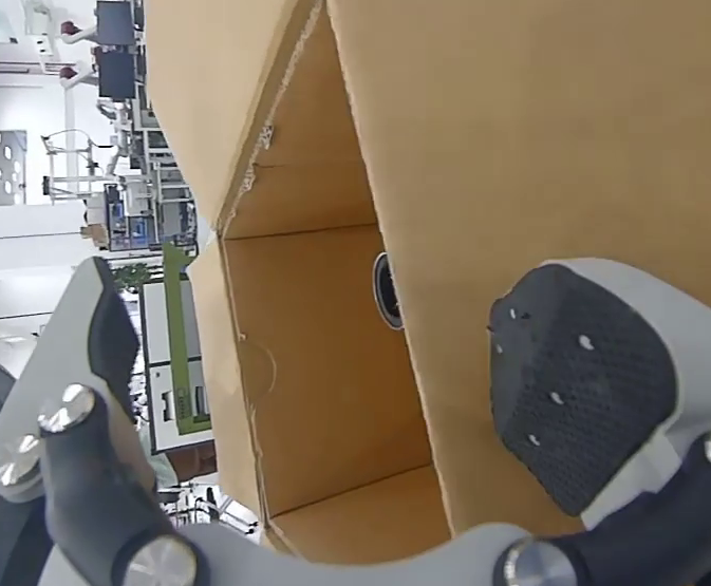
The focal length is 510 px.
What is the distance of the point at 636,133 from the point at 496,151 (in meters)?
0.035

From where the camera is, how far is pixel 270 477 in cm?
39.3

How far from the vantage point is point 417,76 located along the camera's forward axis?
0.126m

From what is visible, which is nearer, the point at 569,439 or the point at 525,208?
the point at 569,439

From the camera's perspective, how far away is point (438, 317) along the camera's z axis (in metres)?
0.125

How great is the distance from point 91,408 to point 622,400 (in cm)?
8.2

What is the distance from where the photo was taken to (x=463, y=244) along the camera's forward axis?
0.407 ft

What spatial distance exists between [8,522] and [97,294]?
0.041 metres

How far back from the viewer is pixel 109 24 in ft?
12.414

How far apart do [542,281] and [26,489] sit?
0.292 feet

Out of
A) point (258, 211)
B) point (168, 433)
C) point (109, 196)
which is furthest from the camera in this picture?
point (109, 196)

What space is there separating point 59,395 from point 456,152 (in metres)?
0.099

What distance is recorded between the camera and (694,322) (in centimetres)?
7.4

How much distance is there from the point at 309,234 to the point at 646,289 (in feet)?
1.155

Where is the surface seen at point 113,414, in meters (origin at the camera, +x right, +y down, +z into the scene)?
(-0.039, 0.019, 0.083)

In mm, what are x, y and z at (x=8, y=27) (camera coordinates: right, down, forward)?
(-4248, -3194, 5734)

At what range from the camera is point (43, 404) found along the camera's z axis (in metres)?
0.087

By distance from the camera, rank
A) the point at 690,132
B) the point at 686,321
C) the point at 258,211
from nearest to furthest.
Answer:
the point at 686,321 < the point at 690,132 < the point at 258,211

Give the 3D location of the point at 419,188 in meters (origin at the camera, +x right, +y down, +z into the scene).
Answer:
(0.015, -0.027, 0.126)

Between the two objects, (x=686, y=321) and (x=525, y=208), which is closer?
(x=686, y=321)

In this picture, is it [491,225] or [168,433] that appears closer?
[491,225]

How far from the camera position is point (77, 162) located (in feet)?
19.455

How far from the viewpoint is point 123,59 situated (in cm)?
387.4
